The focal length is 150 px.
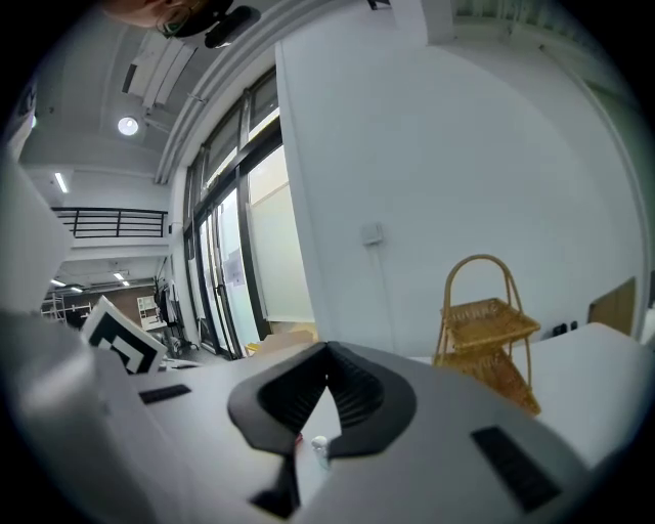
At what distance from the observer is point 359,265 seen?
670 millimetres

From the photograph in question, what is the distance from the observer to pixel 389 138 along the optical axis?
1.837ft

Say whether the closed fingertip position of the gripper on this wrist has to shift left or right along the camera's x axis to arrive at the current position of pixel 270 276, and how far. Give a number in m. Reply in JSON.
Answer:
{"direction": "left", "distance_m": 0.553}

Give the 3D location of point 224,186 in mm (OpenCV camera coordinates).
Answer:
(-1430, -1053, 1743)

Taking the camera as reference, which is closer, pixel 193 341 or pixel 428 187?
pixel 428 187

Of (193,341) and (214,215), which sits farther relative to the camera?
(193,341)

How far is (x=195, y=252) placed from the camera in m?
2.217

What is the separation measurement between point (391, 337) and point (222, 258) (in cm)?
213.9

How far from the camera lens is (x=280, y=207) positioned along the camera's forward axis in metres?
1.315

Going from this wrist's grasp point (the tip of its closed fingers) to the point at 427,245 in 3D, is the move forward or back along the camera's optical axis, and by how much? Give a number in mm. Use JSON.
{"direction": "forward", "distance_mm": 428}

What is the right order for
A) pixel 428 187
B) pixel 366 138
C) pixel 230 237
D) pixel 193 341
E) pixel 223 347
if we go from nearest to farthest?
pixel 428 187, pixel 366 138, pixel 230 237, pixel 223 347, pixel 193 341

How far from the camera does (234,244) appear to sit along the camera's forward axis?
5.426ft

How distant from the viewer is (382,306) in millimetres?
630

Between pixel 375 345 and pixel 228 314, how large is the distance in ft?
6.527

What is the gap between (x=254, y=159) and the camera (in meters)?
1.446

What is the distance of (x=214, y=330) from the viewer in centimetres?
218.9

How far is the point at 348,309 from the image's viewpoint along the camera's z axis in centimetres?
70.5

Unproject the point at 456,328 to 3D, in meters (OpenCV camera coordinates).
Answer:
(0.292, 0.147, 0.280)

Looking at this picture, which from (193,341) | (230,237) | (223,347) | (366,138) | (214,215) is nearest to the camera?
(366,138)

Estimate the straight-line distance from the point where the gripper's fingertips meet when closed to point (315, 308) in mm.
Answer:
686

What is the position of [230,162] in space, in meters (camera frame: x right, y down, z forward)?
(-1.265, -1.304, 1.571)

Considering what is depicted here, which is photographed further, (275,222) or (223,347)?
(223,347)

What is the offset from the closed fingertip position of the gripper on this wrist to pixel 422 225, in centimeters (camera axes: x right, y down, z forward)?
(36.7, -20.2, 43.3)

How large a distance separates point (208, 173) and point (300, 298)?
3057mm

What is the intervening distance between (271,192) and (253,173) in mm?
511

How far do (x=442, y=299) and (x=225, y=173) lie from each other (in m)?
2.480

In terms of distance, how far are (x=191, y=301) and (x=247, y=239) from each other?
2584 mm
